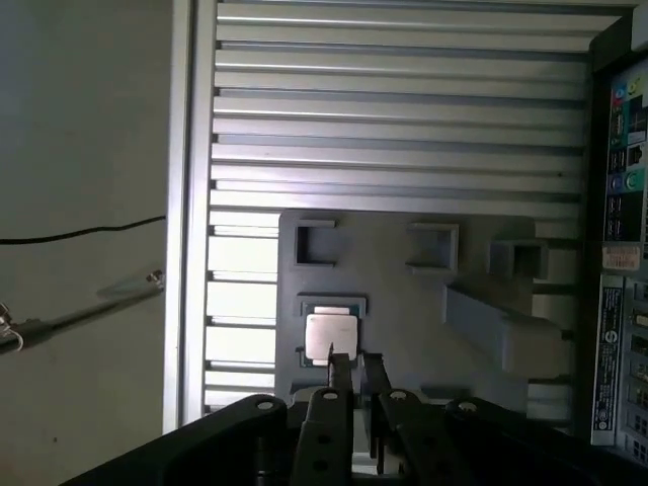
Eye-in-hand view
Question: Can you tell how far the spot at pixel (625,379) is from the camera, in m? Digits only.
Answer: 0.319

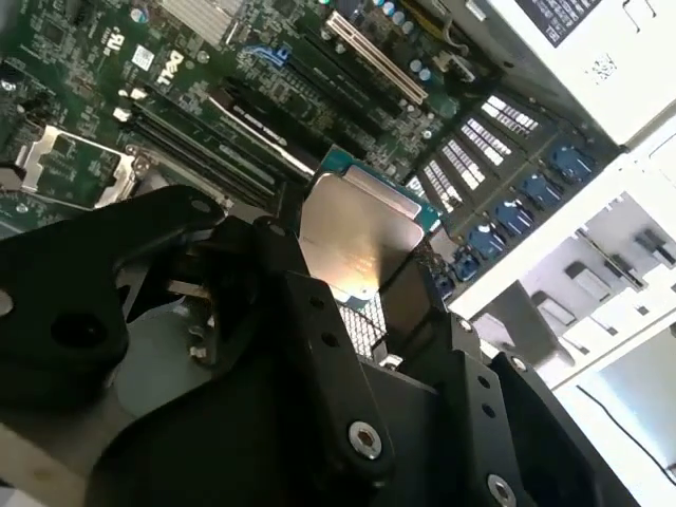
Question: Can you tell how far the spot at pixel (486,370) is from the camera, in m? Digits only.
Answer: 0.096

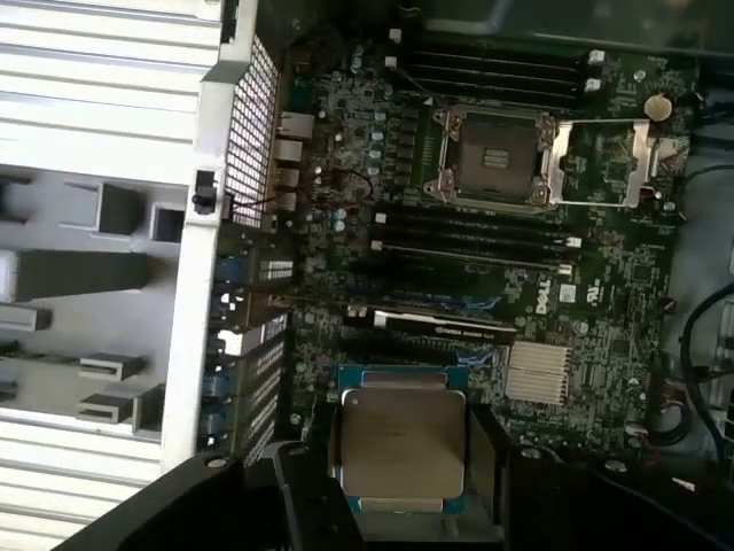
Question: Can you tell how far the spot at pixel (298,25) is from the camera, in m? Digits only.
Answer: 0.286

